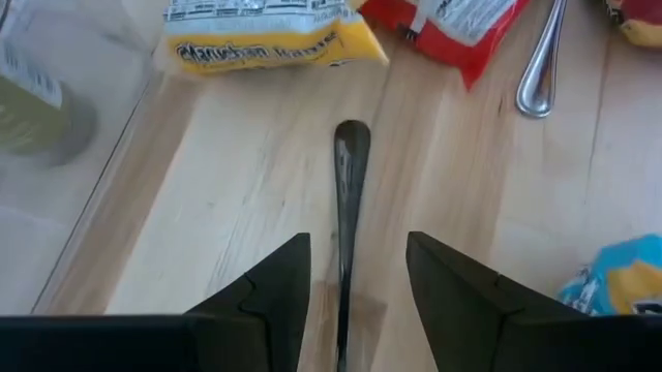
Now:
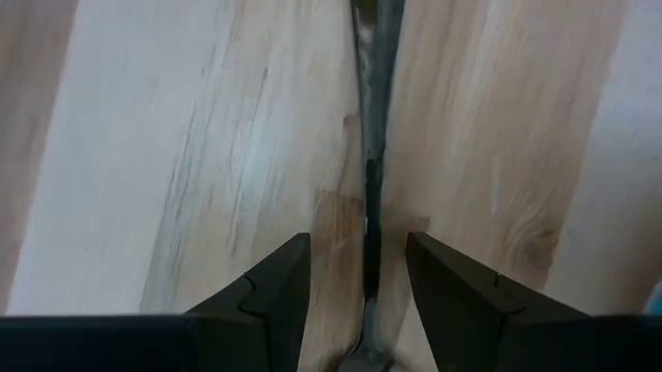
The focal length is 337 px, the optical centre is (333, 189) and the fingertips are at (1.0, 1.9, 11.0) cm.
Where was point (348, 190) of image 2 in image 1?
[331, 281]
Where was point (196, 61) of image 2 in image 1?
[240, 193]
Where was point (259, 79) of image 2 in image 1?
[279, 206]
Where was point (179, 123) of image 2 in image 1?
[225, 230]
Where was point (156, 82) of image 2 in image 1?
[214, 204]
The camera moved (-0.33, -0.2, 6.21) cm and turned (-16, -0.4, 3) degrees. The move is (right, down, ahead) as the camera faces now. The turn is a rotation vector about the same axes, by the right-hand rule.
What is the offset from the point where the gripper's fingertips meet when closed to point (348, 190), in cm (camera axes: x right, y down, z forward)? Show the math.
Match in image 1: (331, 281)
Lens distortion: small
Corrected for the turn = (331, 281) rotated by (16, 0.4, -3) degrees = (336, 185)
Disparity in x = 336 - 348 = -12 px
Pixels from centre = 336 - 333 = 3 px
Depth = (focal length × move right - pixels from centre × move ahead) / disparity = (337 × (-0.33) - 3 × 6.21) / (-12) = (-111.21 - 18.63) / (-12) = -129.84 / (-12) = 10.8 cm
Right of the camera = (x - centre x) × depth / focal length = (348 - 333) × 10.8 / 337 = 0.5 cm
Down from the camera = (y - centre y) × depth / focal length = (190 - 189) × 10.8 / 337 = 0.0 cm
Offset = (right, down, depth) - fingertips = (0.5, 0.0, 10.8) - (1.0, 1.9, 11.0) = (-0.5, -1.9, -0.2) cm
If I closed now, would that point be between the fingertips? no
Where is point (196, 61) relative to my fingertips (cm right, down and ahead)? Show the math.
Match in image 1: (240, 193)
Lens distortion: small
Corrected for the turn = (240, 193) rotated by (16, 0.4, -3) degrees = (237, 102)
Disparity in x = 237 - 196 = 41 px
Pixels from centre = 237 - 333 = -96 px
Depth = (focal length × move right - pixels from centre × move ahead) / disparity = (337 × (-0.33) - (-96) × 6.21) / 41 = (-111.21 - (-596.16)) / 41 = 484.95 / 41 = 11.8 cm
Right of the camera = (x - centre x) × depth / focal length = (196 - 333) × 11.8 / 337 = -4.8 cm
Down from the camera = (y - centre y) × depth / focal length = (61 - 189) × 11.8 / 337 = -4.5 cm
Offset = (right, down, depth) - fingertips = (-4.8, -4.5, 11.8) - (1.0, 1.9, 11.0) = (-5.8, -6.4, 0.8) cm
If I closed now, would that point be between the fingertips? no
